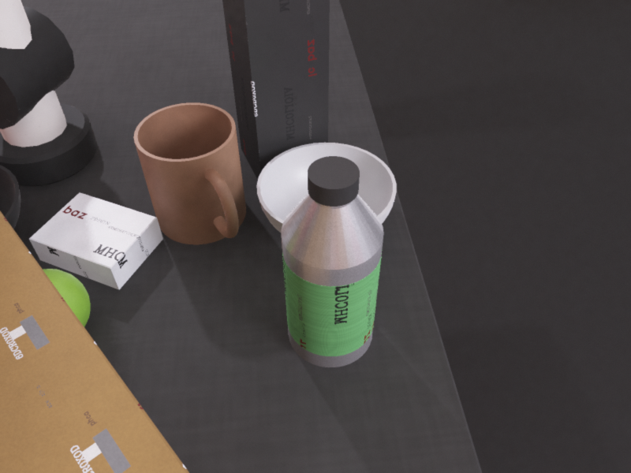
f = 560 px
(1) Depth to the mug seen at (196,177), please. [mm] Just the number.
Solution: 448
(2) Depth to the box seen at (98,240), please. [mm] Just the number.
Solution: 467
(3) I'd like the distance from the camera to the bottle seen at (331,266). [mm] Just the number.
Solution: 335
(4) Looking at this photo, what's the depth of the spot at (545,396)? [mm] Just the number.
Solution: 1083
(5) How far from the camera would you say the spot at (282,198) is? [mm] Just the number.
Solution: 521
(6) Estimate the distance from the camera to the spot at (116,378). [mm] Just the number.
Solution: 164
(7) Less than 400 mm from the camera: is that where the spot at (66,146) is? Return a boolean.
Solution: False
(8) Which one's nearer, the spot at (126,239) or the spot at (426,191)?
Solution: spot at (126,239)
